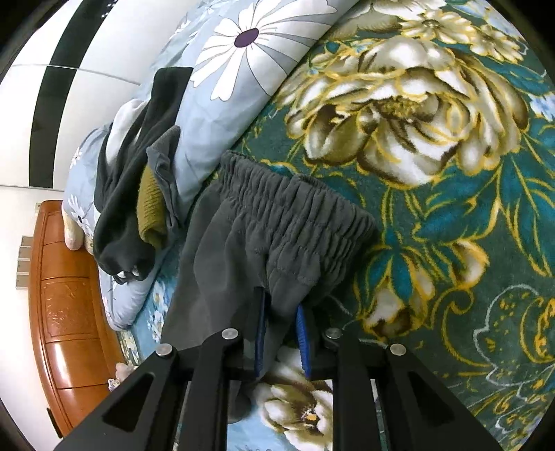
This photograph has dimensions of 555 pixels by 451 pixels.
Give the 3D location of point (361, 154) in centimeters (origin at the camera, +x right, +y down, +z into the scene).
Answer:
(6.5, -6.5, 14.9)

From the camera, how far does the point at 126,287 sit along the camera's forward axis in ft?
1.419

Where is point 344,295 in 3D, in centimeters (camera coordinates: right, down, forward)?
(5.2, 4.4, 15.6)

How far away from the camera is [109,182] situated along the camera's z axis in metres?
0.291

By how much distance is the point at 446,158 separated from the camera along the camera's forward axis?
107 mm

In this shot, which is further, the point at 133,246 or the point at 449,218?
the point at 133,246

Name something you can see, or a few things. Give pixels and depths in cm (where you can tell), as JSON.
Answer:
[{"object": "grey trousers", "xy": [222, 263]}, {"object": "bed blanket", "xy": [450, 243], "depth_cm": 10.7}]

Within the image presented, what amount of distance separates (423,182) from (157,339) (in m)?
0.584

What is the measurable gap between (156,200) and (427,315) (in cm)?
32.2

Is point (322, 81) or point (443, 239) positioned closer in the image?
point (443, 239)

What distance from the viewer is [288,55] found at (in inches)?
6.71

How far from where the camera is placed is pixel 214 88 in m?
0.207

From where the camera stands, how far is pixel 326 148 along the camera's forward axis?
0.552 feet

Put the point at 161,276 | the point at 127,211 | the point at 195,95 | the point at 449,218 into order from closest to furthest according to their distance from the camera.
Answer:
the point at 449,218
the point at 195,95
the point at 127,211
the point at 161,276

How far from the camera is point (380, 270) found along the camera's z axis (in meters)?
0.139

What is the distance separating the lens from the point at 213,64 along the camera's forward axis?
0.209m

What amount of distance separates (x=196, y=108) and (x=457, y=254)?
31.2cm

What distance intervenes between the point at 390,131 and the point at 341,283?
126mm
